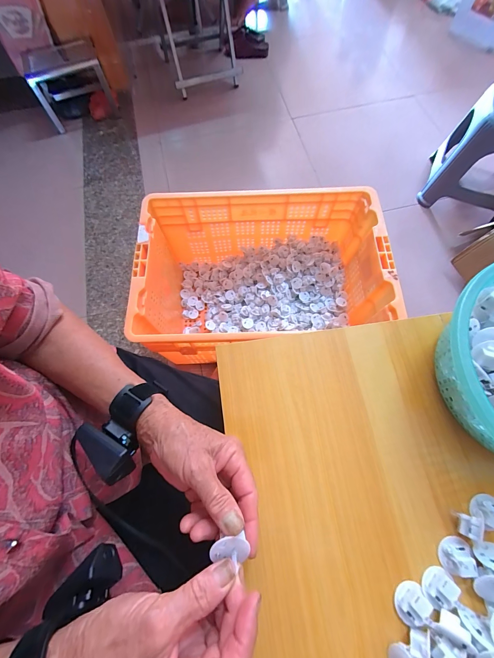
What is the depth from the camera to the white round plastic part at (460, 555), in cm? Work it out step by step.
Edges: (458, 536), (458, 577)
True size across the line of sight ≈ 3.9 cm
Size in the image = 577 − 536 = 41 px
Focal length ≈ 270 px
Depth = focal length × true size ÷ size in the image = 270 × 3.9 ÷ 41 = 25.7 cm
